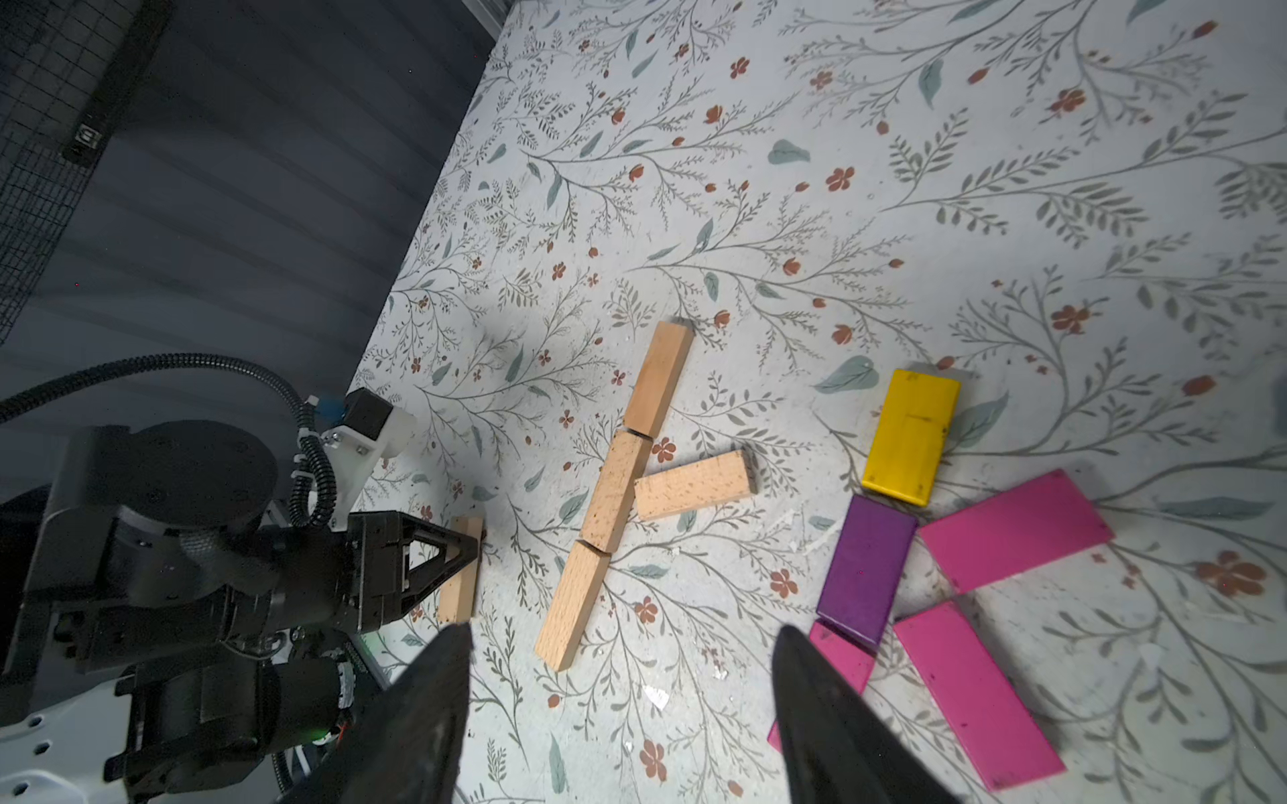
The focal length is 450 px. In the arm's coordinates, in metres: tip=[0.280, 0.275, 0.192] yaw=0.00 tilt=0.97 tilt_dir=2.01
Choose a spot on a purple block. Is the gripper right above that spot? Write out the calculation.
Purple block: pixel (865, 573)
Going straight down, the gripper lands at: (808, 614)
Gap right in the picture ≈ 0.032 m
Gap up in the picture ≈ 0.018 m
Picture right, in the arm's axes = (cos(yaw), sin(yaw)) = (cos(0.00), sin(0.00)) = (1.000, 0.000)
Picture up, in the arm's axes = (-sin(yaw), cos(yaw)) = (0.000, 1.000)
Move = gap right × picture right + gap up × picture up = 0.032 × (1.000, 0.000) + 0.018 × (0.000, 1.000) = (0.032, 0.018) m
Goal = tip + move = (0.280, 0.275) + (0.032, 0.018) = (0.312, 0.293) m
Length of the move = √(0.032² + 0.018²) = 0.037 m
Lined up (within 0.02 m)? 0.037 ≥ 0.02, so no
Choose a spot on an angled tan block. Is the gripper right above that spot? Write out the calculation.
Angled tan block: pixel (704, 484)
Going straight down, the gripper lands at: (808, 614)
Gap right in the picture ≈ -0.048 m
Gap up in the picture ≈ 0.067 m
Picture right, in the arm's axes = (cos(yaw), sin(yaw)) = (cos(0.00), sin(0.00)) = (1.000, 0.000)
Picture up, in the arm's axes = (-sin(yaw), cos(yaw)) = (0.000, 1.000)
Move = gap right × picture right + gap up × picture up = -0.048 × (1.000, 0.000) + 0.067 × (0.000, 1.000) = (-0.048, 0.067) m
Goal = tip + move = (0.280, 0.275) + (-0.048, 0.067) = (0.232, 0.342) m
Length of the move = √((-0.048)² + 0.067²) = 0.082 m
Lined up (within 0.02 m)? 0.082 ≥ 0.02, so no
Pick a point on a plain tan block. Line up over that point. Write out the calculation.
Plain tan block: pixel (587, 562)
Going straight down, the gripper lands at: (808, 614)
Gap right in the picture ≈ -0.135 m
Gap up in the picture ≈ 0.026 m
Picture right, in the arm's axes = (cos(yaw), sin(yaw)) = (cos(0.00), sin(0.00)) = (1.000, 0.000)
Picture up, in the arm's axes = (-sin(yaw), cos(yaw)) = (0.000, 1.000)
Move = gap right × picture right + gap up × picture up = -0.135 × (1.000, 0.000) + 0.026 × (0.000, 1.000) = (-0.135, 0.026) m
Goal = tip + move = (0.280, 0.275) + (-0.135, 0.026) = (0.145, 0.301) m
Length of the move = √((-0.135)² + 0.026²) = 0.137 m
Lined up before moving (within 0.02 m)? 0.137 ≥ 0.02, so no
